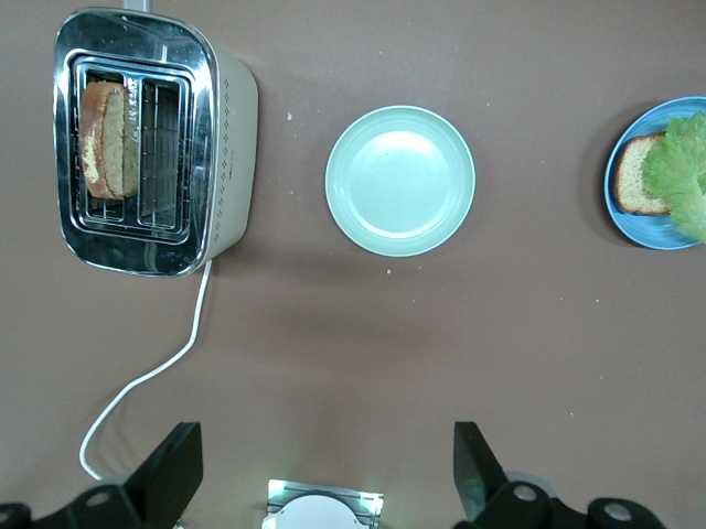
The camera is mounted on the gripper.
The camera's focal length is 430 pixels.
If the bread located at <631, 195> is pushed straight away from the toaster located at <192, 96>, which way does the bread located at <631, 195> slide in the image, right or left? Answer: right
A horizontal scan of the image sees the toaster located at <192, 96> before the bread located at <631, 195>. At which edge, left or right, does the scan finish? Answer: right
